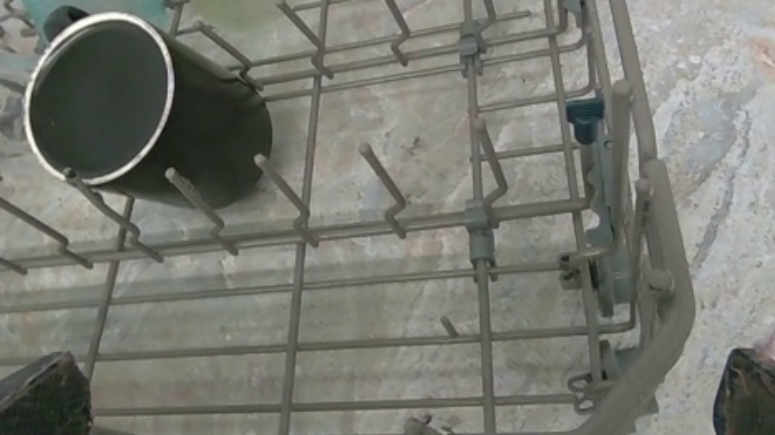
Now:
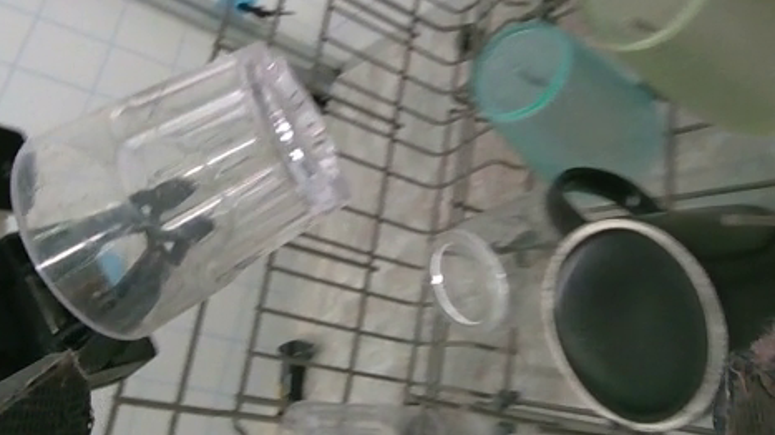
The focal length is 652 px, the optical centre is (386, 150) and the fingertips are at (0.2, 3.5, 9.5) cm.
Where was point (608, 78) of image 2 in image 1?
out of view
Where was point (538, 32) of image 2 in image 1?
out of view
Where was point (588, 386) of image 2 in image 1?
[52, 155]
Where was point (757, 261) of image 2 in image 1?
[219, 86]
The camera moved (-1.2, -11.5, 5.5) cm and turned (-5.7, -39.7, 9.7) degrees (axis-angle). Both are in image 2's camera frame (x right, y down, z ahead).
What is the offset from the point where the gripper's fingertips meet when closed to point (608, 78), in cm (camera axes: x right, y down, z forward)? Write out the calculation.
Same point in image 1: out of view, so can't triangulate
Depth ≈ 32.3 cm
Right of the camera = (x - centre x) · depth / focal length = (608 - 386) · 32.3 / 652 = 11.0 cm
Down from the camera = (y - centre y) · depth / focal length = (78 - 150) · 32.3 / 652 = -3.6 cm
From the fingertips = (right, down, depth) - fingertips = (11.0, -3.6, 32.3) - (0.2, 3.5, 9.5) = (10.8, -7.1, 22.8) cm
Between the fingers? no
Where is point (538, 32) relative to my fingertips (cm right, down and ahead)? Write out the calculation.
Same point in image 1: out of view, so can't triangulate
Depth ≈ 32.3 cm
Right of the camera = (x - centre x) · depth / focal length = (538 - 386) · 32.3 / 652 = 7.5 cm
Down from the camera = (y - centre y) · depth / focal length = (32 - 150) · 32.3 / 652 = -5.8 cm
From the fingertips = (right, down, depth) - fingertips = (7.5, -5.8, 32.3) - (0.2, 3.5, 9.5) = (7.3, -9.3, 22.8) cm
Between the fingers? no
